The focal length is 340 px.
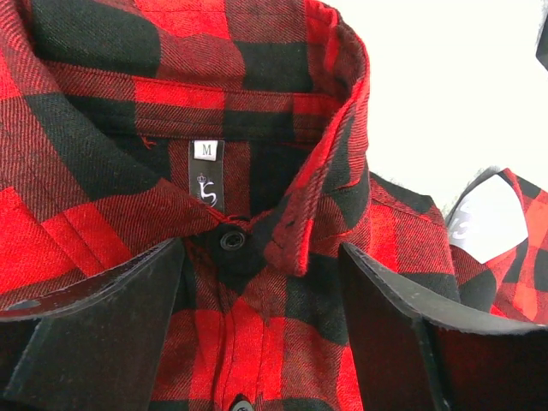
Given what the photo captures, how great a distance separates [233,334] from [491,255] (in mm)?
168

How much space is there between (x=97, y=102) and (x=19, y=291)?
68 millimetres

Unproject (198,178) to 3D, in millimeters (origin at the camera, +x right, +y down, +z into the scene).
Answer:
(-32, -12, 142)

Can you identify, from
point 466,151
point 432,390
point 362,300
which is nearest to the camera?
point 432,390

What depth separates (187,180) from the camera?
0.140 m

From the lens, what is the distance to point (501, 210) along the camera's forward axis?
0.231 metres

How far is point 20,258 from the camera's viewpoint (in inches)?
4.17

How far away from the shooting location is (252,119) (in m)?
0.146

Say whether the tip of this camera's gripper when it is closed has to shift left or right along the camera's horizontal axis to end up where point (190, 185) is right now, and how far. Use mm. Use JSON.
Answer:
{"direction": "left", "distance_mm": 29}

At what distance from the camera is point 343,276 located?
0.444 ft

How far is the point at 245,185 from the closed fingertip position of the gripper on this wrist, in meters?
0.029

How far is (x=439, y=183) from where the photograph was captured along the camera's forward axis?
239 millimetres

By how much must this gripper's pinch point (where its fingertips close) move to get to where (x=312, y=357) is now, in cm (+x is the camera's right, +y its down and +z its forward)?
(2.4, 5.2, 0.6)

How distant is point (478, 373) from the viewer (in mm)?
52

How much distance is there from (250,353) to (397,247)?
89 millimetres

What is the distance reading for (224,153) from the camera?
147 mm

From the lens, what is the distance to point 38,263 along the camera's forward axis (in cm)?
10.7

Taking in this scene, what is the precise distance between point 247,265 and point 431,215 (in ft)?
0.354

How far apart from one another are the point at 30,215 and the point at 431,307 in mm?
118

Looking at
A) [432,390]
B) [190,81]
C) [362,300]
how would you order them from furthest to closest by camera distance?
[190,81] > [362,300] > [432,390]

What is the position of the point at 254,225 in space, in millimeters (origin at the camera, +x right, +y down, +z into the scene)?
(-8, 8, 143)

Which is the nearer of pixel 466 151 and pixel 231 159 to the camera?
pixel 231 159

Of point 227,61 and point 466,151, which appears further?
point 466,151

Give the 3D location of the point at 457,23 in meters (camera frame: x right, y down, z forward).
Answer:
(0.128, -0.128, 0.230)

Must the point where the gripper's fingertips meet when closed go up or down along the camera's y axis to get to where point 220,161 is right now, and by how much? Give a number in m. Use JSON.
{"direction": "up", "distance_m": 0.038}

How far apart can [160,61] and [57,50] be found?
0.033 meters
